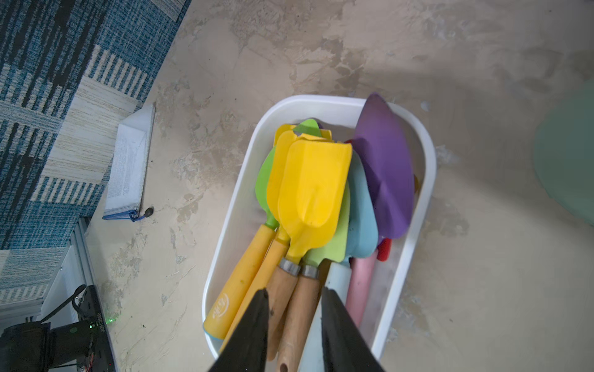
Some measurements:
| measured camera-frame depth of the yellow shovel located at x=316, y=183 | 179 mm |
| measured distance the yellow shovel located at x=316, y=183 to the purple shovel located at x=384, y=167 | 54 mm |
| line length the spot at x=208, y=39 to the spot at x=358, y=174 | 421 mm |
